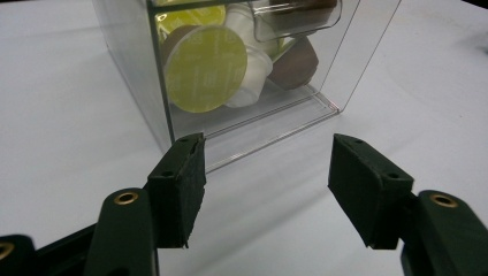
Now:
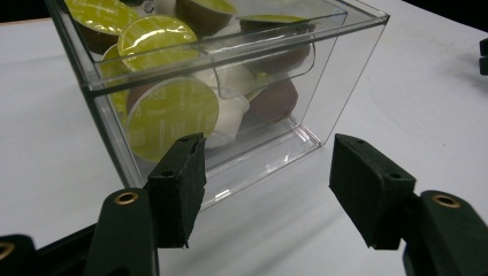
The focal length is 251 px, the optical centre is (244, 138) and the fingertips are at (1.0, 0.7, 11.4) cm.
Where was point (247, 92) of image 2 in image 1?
[272, 53]
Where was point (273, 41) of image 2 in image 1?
out of view
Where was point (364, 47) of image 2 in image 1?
[383, 15]
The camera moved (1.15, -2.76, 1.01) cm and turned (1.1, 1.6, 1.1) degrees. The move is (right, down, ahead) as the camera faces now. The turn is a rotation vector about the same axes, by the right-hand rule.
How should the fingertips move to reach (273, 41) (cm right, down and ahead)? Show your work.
Same point in image 1: out of view, so can't triangulate
Depth ≈ 11.0 cm
Right of the camera = (x - centre x) * depth / focal length = (273 - 244) * 11.0 / 251 = 1.3 cm
Down from the camera = (y - centre y) * depth / focal length = (41 - 138) * 11.0 / 251 = -4.3 cm
Offset = (right, down, depth) - fingertips = (1.3, -4.3, 11.0) - (1.0, 0.7, 11.4) = (0.3, -5.0, -0.4) cm
Between the fingers? no
